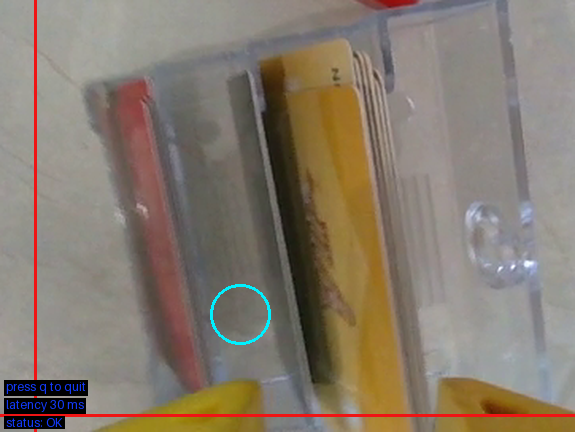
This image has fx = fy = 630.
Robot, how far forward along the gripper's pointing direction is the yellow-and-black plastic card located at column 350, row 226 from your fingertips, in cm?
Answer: Approx. 3.6cm
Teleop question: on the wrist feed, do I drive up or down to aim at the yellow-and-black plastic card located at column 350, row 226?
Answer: Up
